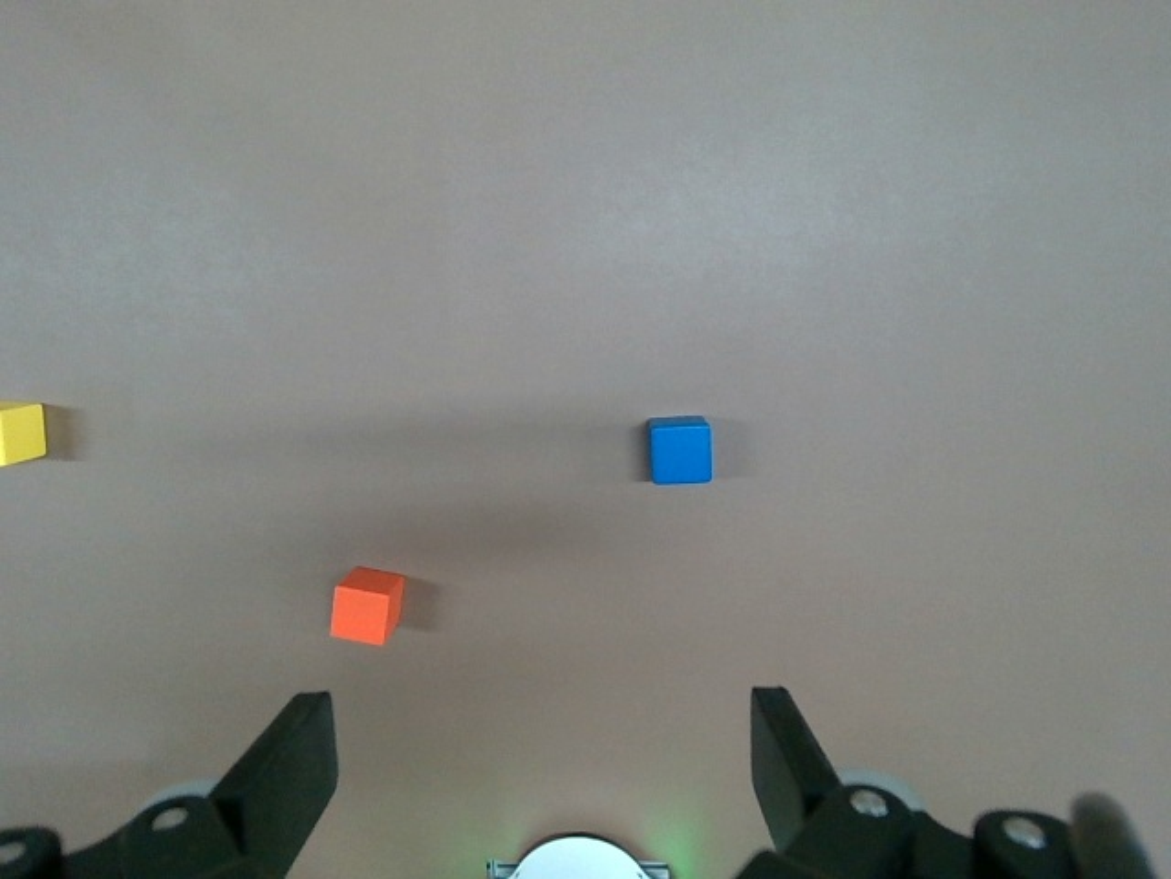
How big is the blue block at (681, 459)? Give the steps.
True size ~ 5.7 cm
Edge pixels: (679, 416), (683, 484)
Size in pixels = sqrt((683 - 679)**2 + (484 - 416)**2) = 68 px
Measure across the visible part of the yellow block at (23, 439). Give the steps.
True size ~ 5.2 cm
Edge pixels: (23, 403), (23, 460)
Size in pixels = 460 - 403 = 57 px
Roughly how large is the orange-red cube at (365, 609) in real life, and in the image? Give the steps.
True size ~ 6.4 cm
Edge pixels: (361, 640), (372, 570)
Size in pixels = sqrt((372 - 361)**2 + (640 - 570)**2) = 71 px
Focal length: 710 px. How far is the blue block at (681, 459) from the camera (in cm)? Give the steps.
Distance from the camera = focal length * true size / size in pixels = 710 * 5.7 / 68 = 59.5 cm
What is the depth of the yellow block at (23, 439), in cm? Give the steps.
Distance from the camera = focal length * true size / size in pixels = 710 * 5.2 / 57 = 64.8 cm
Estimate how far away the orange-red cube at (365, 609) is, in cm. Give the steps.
Distance from the camera = focal length * true size / size in pixels = 710 * 6.4 / 71 = 64.0 cm
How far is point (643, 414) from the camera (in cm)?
63.3
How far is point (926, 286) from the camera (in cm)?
60.0
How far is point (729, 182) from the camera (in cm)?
59.1
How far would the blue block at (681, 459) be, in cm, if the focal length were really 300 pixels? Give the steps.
Distance from the camera = focal length * true size / size in pixels = 300 * 5.7 / 68 = 25.1 cm
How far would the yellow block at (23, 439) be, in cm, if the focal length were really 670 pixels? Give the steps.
Distance from the camera = focal length * true size / size in pixels = 670 * 5.2 / 57 = 61.1 cm
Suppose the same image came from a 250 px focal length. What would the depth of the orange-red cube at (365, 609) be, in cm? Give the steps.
Distance from the camera = focal length * true size / size in pixels = 250 * 6.4 / 71 = 22.5 cm
